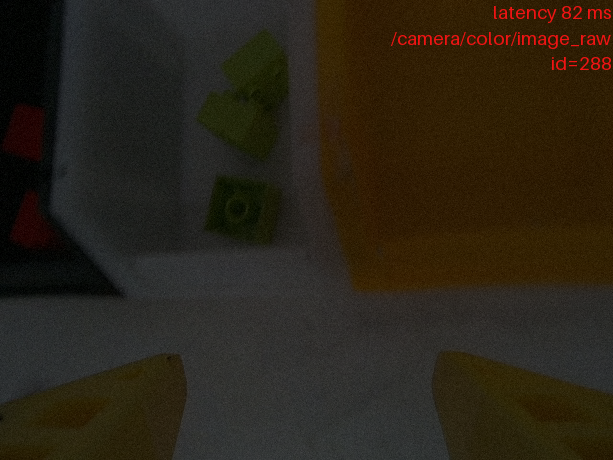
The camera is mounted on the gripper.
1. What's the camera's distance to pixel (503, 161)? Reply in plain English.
The camera is 178mm from pixel (503, 161).
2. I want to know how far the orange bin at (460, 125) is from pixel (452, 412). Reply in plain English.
Estimated: 147mm.
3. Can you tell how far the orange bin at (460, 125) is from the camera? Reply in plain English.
186mm.
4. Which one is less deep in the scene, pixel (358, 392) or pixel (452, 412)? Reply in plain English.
Pixel (452, 412) is nearer.
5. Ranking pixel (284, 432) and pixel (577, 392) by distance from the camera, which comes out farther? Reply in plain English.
Pixel (284, 432), by depth.
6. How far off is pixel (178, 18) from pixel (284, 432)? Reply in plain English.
Approximately 248mm.
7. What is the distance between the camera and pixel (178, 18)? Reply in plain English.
I'd say 228mm.
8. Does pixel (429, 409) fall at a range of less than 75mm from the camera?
No.
